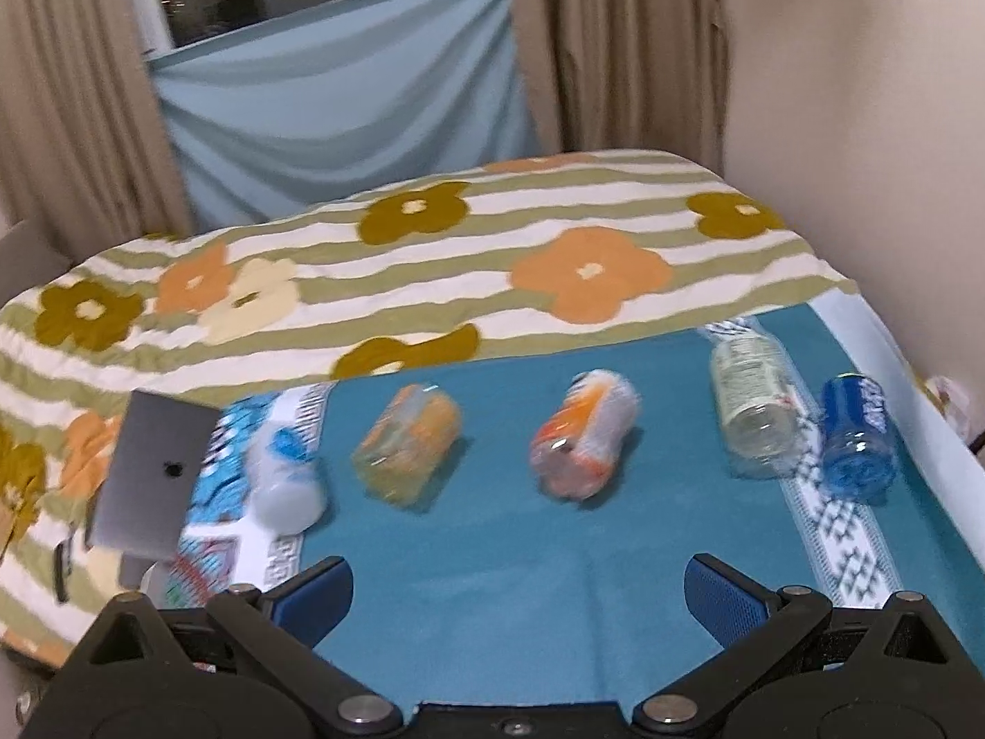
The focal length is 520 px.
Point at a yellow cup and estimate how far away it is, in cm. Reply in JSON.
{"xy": [408, 444], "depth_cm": 37.2}
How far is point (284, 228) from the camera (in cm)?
110.9
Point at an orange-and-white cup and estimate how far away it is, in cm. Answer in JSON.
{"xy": [584, 433], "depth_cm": 35.3}
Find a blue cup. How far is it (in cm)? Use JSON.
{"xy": [854, 437], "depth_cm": 32.5}
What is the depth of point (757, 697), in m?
0.062
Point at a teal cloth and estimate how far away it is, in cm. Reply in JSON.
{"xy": [501, 586], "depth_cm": 35.3}
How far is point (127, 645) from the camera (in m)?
0.073
